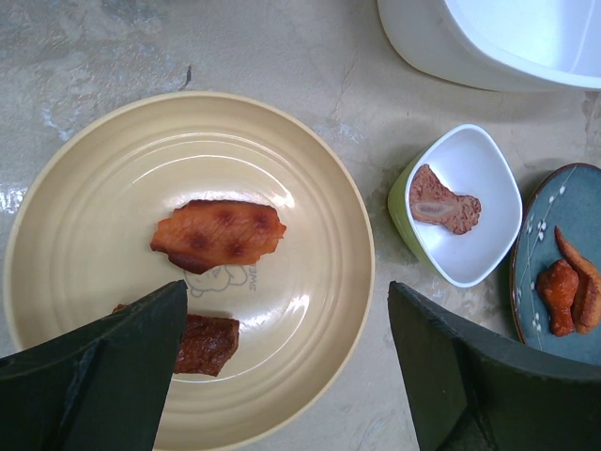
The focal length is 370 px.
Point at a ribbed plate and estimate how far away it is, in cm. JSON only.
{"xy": [89, 221], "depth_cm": 19.8}
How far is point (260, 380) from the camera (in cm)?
23.7
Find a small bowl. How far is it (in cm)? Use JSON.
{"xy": [485, 252], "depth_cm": 28.0}
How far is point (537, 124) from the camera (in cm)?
36.4
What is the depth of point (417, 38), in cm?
24.7
